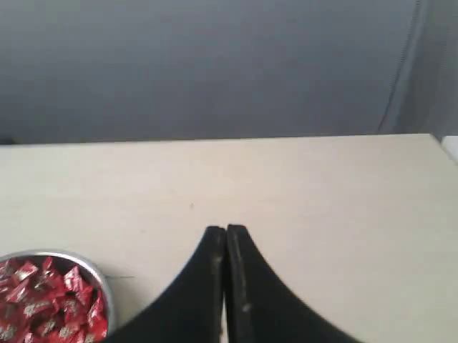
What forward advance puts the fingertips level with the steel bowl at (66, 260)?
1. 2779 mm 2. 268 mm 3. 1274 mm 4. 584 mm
2
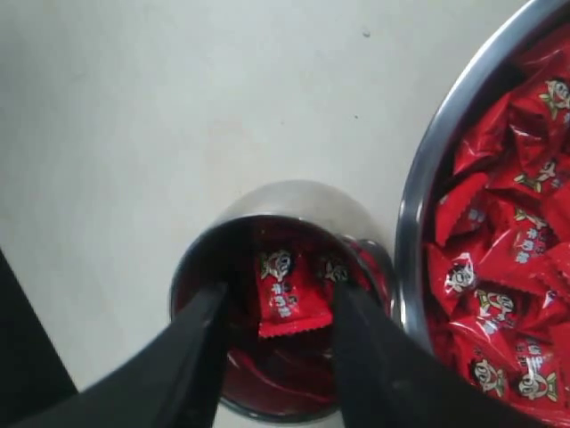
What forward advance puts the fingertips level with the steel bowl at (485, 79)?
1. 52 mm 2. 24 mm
1
